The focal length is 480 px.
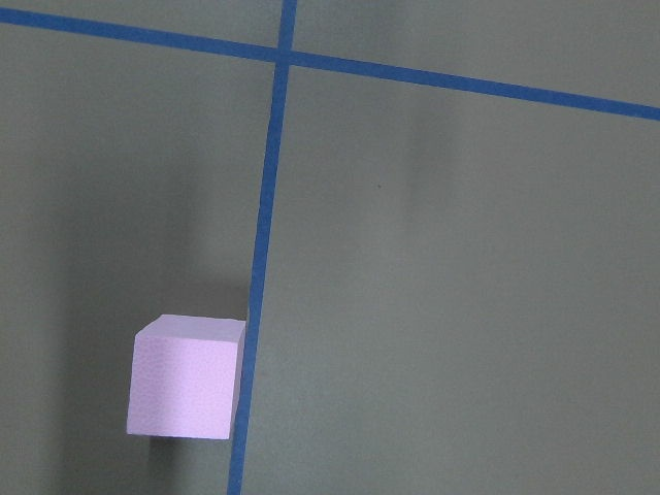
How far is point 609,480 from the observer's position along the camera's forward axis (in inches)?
15.28

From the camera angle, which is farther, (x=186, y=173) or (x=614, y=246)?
(x=614, y=246)

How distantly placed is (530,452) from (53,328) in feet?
1.23

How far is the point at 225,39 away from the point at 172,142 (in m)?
0.08

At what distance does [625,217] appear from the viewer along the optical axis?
1.241 feet

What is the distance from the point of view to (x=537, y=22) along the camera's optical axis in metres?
0.36

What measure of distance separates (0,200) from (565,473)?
0.47 meters

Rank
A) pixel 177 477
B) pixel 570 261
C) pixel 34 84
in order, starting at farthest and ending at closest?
pixel 570 261 > pixel 177 477 > pixel 34 84

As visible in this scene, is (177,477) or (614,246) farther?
(614,246)

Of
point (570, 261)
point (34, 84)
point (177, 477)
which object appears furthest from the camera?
point (570, 261)

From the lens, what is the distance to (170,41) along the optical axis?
0.33 m

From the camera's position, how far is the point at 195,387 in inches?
10.99

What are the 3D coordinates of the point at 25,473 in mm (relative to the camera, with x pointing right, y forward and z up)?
(-218, 338, -163)

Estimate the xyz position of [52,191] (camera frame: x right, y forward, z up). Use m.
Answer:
(-0.193, 0.330, 0.038)

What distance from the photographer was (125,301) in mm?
340

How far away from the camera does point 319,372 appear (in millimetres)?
358

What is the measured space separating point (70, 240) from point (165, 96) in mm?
121

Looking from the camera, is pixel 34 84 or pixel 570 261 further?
pixel 570 261

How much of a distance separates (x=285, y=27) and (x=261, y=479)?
1.092ft

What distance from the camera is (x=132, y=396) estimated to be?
0.28m

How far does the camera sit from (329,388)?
359 millimetres

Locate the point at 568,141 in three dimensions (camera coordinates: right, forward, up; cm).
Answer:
(18.5, 36.9, 8.1)

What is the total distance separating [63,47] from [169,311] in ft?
0.65
